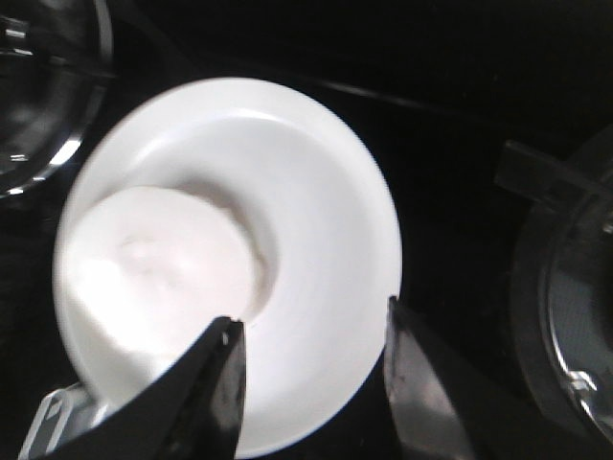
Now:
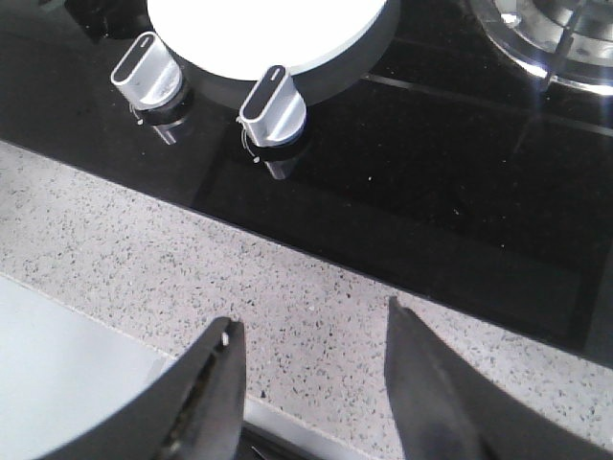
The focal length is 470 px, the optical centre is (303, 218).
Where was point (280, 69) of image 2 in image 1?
out of view
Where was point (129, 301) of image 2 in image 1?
out of view
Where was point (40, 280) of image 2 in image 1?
out of view
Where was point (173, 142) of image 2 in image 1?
out of view
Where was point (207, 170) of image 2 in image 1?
out of view
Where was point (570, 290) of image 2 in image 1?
out of view
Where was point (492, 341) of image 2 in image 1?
out of view
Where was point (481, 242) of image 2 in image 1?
out of view
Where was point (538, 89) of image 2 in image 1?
out of view
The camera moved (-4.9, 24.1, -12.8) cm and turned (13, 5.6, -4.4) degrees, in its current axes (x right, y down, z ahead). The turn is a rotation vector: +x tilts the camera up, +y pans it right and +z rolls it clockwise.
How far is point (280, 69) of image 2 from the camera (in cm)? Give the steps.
Same point in image 1: out of view, so can't triangulate
Depth by eye ≈ 28.8 cm
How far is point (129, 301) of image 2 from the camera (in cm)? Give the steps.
Same point in image 1: out of view, so can't triangulate
Depth by eye ≈ 29.2 cm
